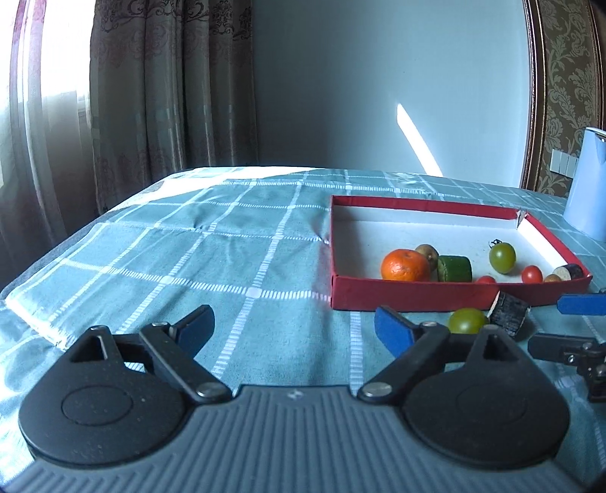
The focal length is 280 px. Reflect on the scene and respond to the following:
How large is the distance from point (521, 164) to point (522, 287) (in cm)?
99.5

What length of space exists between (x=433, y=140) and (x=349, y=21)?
24.62 inches

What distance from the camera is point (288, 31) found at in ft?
3.394

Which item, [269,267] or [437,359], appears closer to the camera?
[437,359]

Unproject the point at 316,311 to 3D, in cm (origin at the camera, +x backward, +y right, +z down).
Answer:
(-22.1, 1.7, 5.7)

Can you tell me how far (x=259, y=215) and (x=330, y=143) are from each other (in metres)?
0.921

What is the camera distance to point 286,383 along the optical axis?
16.1 centimetres

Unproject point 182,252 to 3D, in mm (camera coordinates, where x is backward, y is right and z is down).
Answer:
(-304, -128, 14)

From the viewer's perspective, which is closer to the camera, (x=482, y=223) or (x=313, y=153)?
(x=482, y=223)

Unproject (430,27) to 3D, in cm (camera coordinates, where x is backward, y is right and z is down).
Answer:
(-80.3, 55.0, -86.1)

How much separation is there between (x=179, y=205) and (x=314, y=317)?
333 millimetres

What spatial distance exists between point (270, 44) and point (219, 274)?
1.249m

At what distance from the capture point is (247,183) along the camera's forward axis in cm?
53.5

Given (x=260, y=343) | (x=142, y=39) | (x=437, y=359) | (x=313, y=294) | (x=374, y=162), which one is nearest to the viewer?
(x=437, y=359)

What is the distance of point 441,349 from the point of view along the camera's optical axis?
3.08 inches

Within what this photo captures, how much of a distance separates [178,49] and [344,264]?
3.128 ft

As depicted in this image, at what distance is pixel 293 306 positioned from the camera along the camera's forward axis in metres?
0.228

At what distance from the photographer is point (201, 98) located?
896mm

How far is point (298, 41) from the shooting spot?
104.2 cm

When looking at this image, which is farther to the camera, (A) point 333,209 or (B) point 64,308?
(A) point 333,209

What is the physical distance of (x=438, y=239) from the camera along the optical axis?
327 mm

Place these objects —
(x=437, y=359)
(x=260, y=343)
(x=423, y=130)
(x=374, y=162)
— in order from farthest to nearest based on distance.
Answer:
(x=374, y=162)
(x=423, y=130)
(x=260, y=343)
(x=437, y=359)

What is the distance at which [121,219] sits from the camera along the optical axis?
1.288 feet
